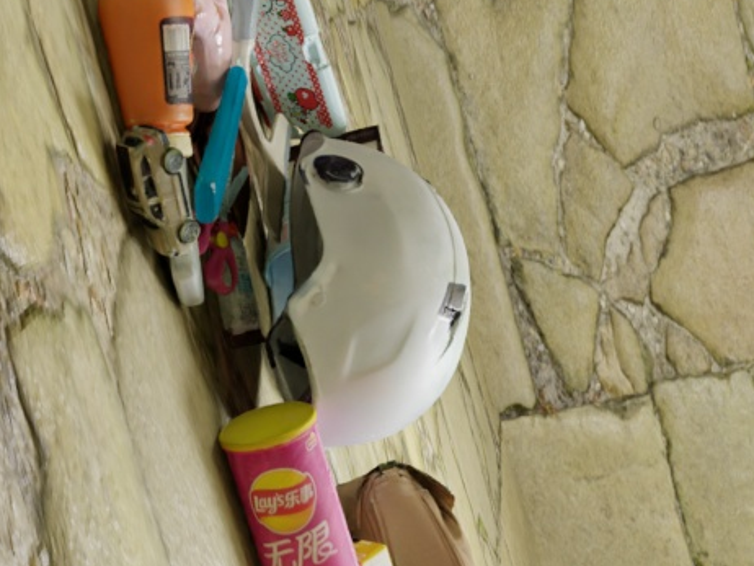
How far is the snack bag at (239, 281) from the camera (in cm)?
115.4
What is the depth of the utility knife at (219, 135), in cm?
110.0
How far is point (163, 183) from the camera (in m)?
0.964
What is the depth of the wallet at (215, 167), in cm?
122.7
